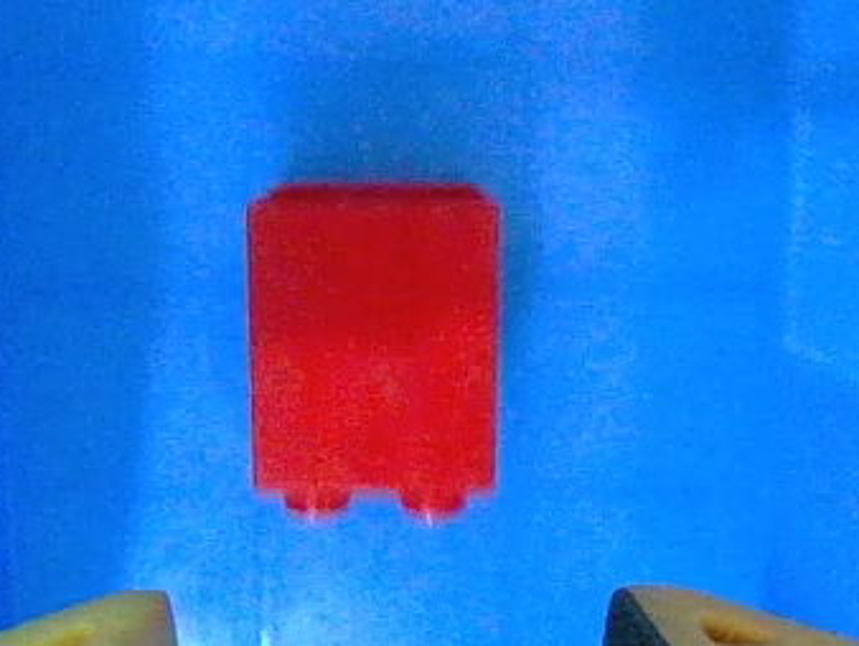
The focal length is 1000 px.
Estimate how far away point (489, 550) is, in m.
0.163
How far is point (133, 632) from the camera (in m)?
0.080
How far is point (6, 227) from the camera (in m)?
0.155
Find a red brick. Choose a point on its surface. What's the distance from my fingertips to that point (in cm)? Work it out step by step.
Where the fingertips would meet: at (393, 644), depth ≈ 9.3 cm
Red brick: at (372, 347), depth ≈ 13.1 cm
Ahead = object depth − fingertip depth = 13.1 − 9.3 = 3.8 cm
Right of the fingertips ≈ -0.2 cm
Down from the fingertips ≈ -2.5 cm
Total distance = √(ahead² + right² + down²) = √(3.8² + (-0.2)² + (-2.5)²) = 4.6 cm
